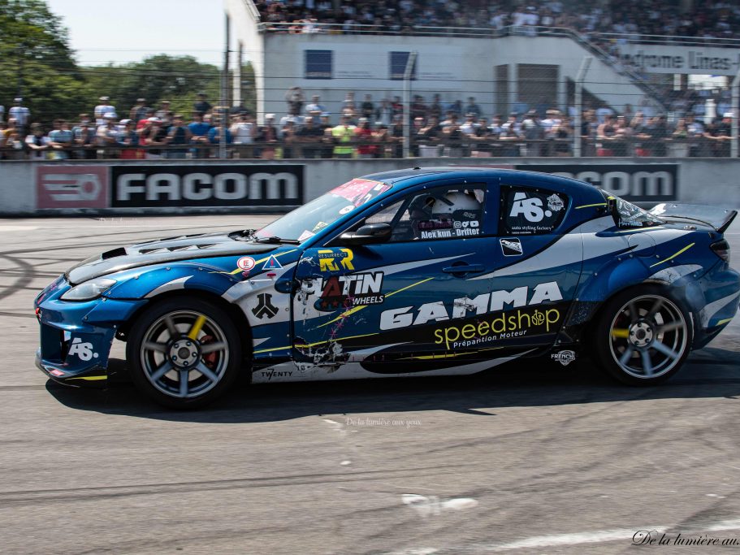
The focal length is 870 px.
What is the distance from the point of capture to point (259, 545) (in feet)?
11.7

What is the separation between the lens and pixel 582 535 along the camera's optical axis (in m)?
3.66

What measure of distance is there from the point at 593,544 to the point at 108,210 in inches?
568

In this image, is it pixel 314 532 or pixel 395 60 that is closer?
pixel 314 532

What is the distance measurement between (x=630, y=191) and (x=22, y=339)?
47.0 ft

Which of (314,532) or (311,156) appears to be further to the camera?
(311,156)

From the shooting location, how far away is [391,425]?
5065 millimetres

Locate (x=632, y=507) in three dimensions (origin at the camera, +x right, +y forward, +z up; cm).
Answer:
(119, 394, -104)

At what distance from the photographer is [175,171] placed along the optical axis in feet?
55.1

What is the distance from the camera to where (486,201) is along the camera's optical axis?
5739mm

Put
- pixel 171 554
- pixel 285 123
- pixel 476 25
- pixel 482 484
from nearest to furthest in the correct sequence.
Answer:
pixel 171 554 → pixel 482 484 → pixel 285 123 → pixel 476 25

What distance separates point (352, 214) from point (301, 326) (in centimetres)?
81

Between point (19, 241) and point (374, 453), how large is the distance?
379 inches

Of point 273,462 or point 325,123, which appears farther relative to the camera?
point 325,123

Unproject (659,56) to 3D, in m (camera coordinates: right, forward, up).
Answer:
(7.91, 23.72, 6.03)

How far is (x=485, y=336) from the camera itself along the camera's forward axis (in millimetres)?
5575

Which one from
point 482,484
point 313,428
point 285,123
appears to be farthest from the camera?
point 285,123

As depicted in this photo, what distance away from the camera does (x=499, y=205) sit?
575cm

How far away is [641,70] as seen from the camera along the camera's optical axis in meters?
22.9

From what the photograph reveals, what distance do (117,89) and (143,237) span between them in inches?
169

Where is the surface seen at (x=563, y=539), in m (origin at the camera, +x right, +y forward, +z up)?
(0.80, 3.62, -1.09)

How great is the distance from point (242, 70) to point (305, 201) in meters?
2.78

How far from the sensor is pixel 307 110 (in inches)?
676
